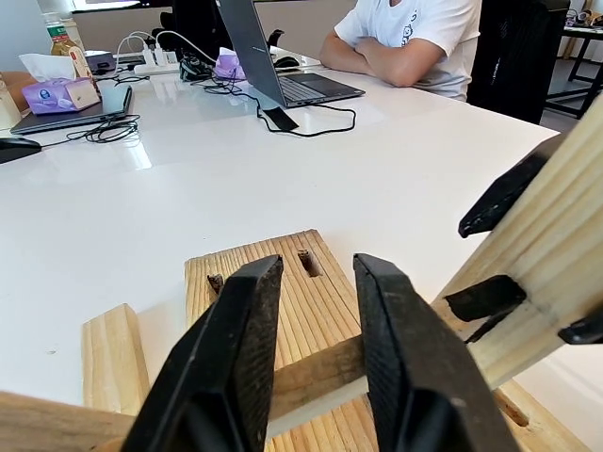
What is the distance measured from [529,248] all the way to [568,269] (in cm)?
1.1

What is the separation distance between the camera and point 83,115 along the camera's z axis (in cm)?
60.7

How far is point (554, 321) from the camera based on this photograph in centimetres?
8.1

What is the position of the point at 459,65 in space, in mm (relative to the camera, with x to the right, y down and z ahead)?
(425, -514, 818)

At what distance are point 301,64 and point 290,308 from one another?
3.188 feet

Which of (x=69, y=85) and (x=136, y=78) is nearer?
(x=69, y=85)

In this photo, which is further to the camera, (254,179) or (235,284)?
(254,179)

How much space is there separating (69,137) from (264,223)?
47.8 centimetres

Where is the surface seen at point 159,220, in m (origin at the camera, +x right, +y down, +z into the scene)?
(-0.177, -0.029, 0.336)

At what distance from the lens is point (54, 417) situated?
0.08 meters

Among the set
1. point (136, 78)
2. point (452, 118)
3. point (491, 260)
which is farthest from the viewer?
point (136, 78)

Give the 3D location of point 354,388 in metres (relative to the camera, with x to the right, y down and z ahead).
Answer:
(0.014, 0.045, 0.089)

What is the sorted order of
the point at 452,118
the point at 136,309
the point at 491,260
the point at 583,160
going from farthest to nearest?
the point at 452,118 > the point at 136,309 > the point at 491,260 > the point at 583,160

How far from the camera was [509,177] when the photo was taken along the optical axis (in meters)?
0.10

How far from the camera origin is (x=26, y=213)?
351 millimetres

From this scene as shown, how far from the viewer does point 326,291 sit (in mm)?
208

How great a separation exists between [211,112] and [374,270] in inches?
25.99

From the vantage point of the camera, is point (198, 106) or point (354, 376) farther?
point (198, 106)

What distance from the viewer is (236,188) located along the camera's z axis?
387 millimetres

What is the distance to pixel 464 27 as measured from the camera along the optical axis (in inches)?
29.42

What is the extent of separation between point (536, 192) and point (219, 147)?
19.10 inches

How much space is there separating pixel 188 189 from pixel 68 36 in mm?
659

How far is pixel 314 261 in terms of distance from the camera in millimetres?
234
